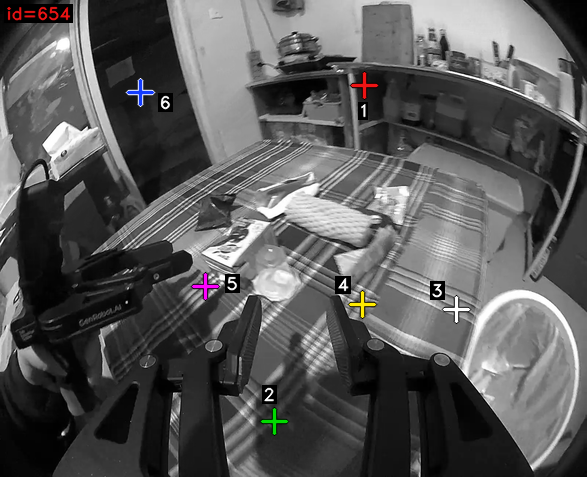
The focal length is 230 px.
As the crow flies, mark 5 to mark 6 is 2989 millimetres.
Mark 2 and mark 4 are 128 millimetres apart.
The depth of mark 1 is 853 millimetres.
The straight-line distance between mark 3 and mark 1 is 1107 millimetres.
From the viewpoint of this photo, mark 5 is 245 millimetres away.
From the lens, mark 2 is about 132 millimetres away.
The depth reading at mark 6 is 1764 millimetres.
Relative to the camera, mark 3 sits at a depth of 167 millimetres.
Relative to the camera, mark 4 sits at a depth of 197 millimetres.
